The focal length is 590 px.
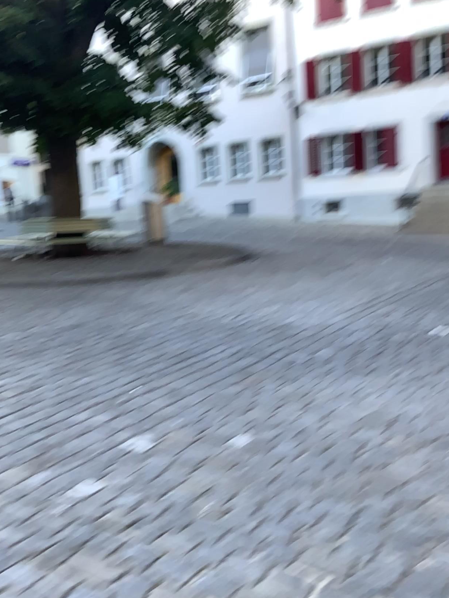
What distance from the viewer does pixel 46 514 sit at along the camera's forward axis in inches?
95.1

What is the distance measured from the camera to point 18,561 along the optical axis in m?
2.12

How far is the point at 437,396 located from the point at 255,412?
1150 millimetres

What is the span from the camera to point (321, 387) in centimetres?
384

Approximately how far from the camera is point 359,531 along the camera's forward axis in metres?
2.25

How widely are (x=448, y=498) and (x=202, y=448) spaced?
115cm

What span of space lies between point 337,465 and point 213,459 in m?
0.58

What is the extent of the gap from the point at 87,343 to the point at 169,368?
99 cm

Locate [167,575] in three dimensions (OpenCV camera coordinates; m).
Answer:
(-0.19, 0.93, 2.02)

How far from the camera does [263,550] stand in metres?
2.14

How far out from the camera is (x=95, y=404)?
11.9 feet

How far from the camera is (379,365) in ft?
13.9

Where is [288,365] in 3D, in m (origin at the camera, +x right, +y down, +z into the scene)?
(0.47, 0.49, 4.32)

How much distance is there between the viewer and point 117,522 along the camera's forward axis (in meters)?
2.33

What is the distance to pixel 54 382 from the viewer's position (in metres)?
4.06

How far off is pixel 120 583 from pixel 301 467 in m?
1.05

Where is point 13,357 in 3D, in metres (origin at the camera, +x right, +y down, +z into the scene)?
(-1.65, 0.46, 4.61)
